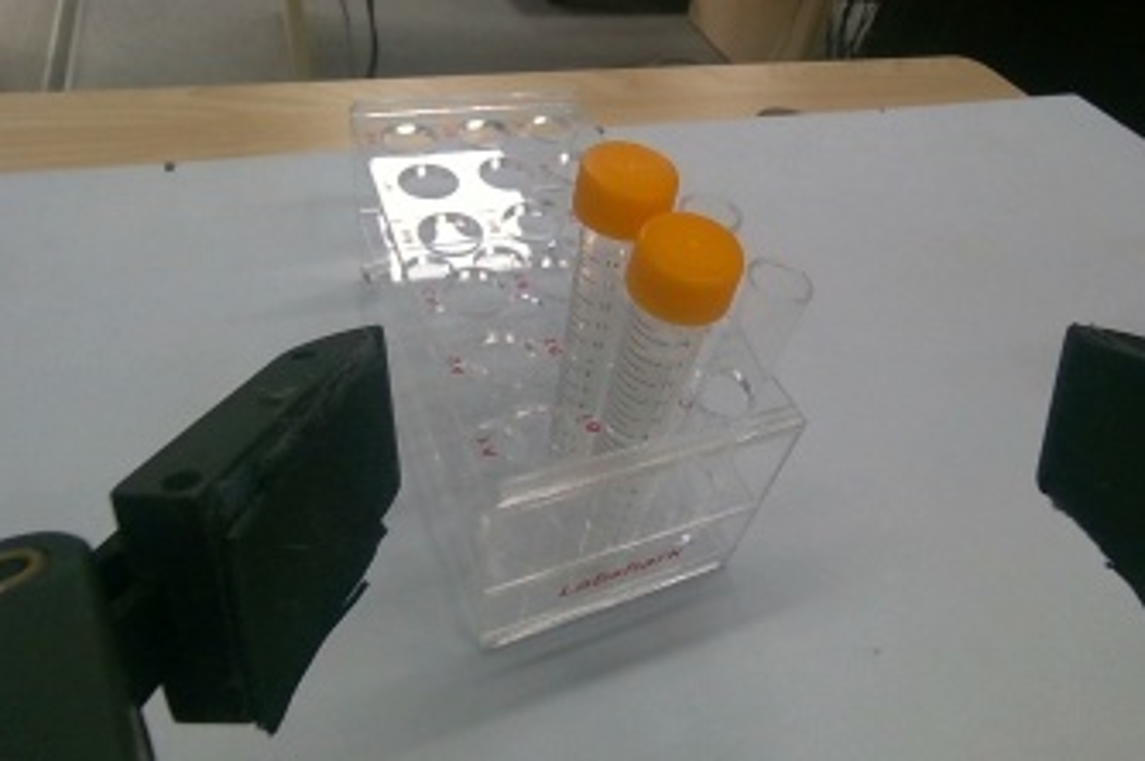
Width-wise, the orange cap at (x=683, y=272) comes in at 1.9 centimetres.
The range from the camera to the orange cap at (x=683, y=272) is 13.3 centimetres.
